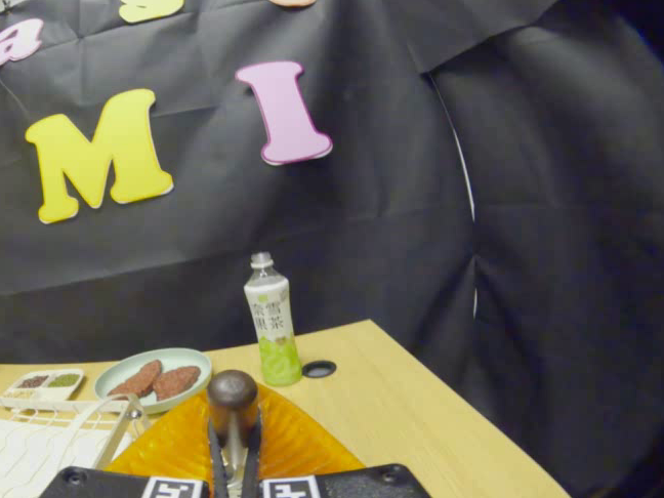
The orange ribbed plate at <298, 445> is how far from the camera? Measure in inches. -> 3.5
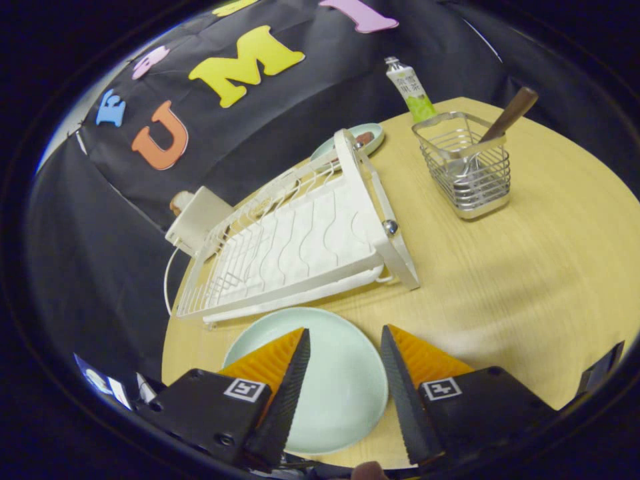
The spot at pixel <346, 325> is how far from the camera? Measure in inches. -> 7.1
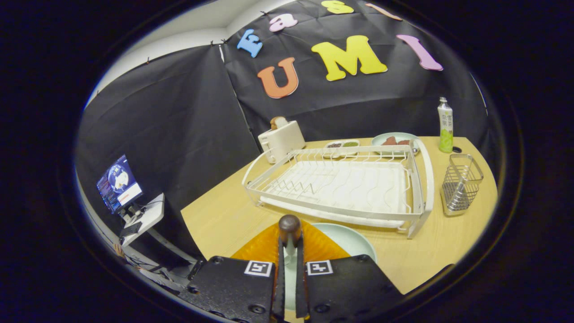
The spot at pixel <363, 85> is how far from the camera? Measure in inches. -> 21.3
